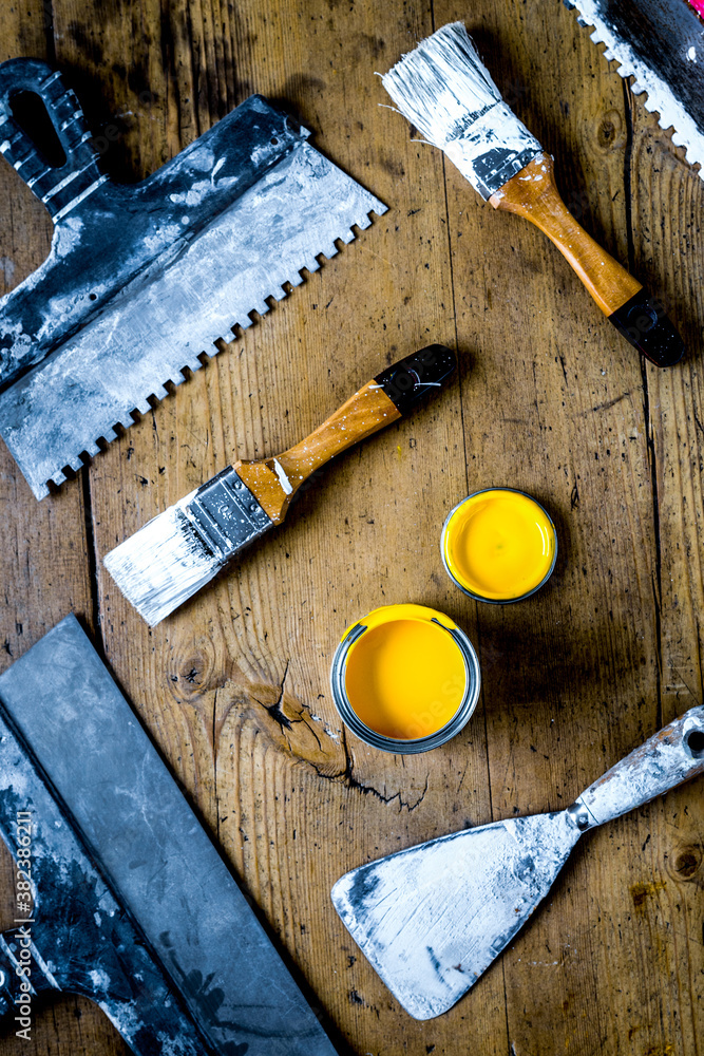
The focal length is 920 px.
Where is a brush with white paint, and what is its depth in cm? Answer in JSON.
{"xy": [259, 493], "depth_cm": 49.8}
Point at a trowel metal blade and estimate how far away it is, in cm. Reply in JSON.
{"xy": [452, 904], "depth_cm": 50.1}
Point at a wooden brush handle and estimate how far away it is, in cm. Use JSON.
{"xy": [348, 427], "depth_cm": 49.7}
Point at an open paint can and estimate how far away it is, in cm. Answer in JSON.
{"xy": [405, 679], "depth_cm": 49.2}
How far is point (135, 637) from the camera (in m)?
0.521
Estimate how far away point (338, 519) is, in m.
0.519
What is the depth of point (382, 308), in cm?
52.0
